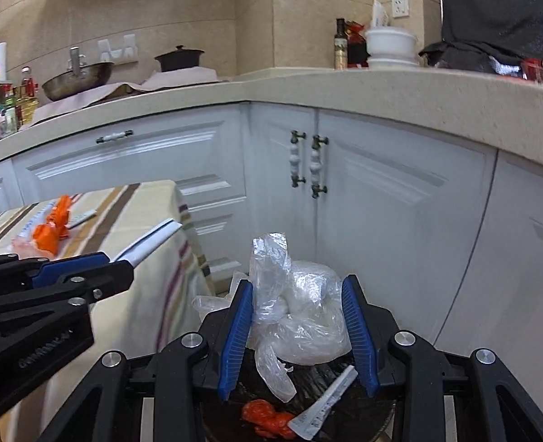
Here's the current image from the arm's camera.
Q: Figure out whether the speckled counter @ (x=429, y=90) or the orange wrapper @ (x=269, y=417) is nearer the camera.
A: The speckled counter
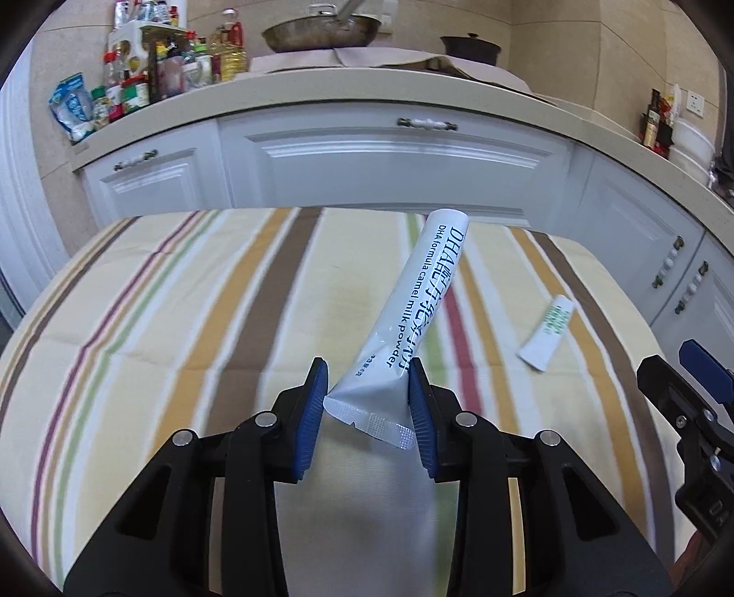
Q: Figure out whether the striped tablecloth @ (x=183, y=321) or the spot at pixel (x=281, y=229) is nearer the camera.
A: The striped tablecloth @ (x=183, y=321)
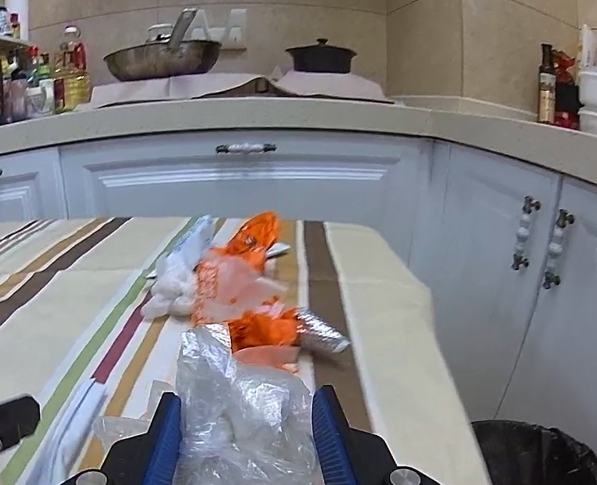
Q: Figure out whether the spot at pixel (x=564, y=191) or the table @ (x=28, y=314) is nearer the camera.
A: The table @ (x=28, y=314)
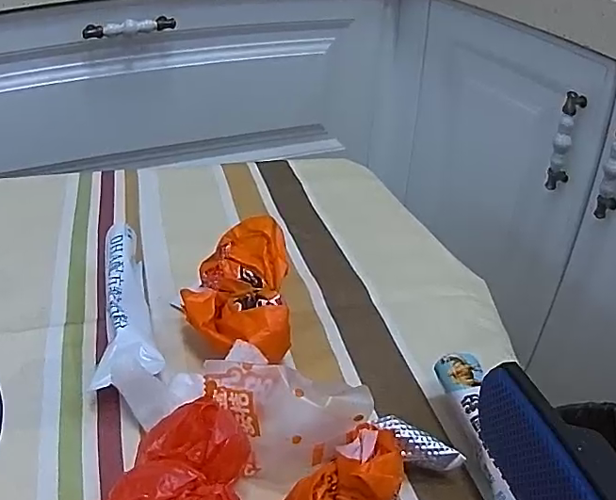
Q: Figure out whether the spot at pixel (x=198, y=284) or the smaller orange wad @ (x=340, y=496) is nearer the camera.
A: The smaller orange wad @ (x=340, y=496)
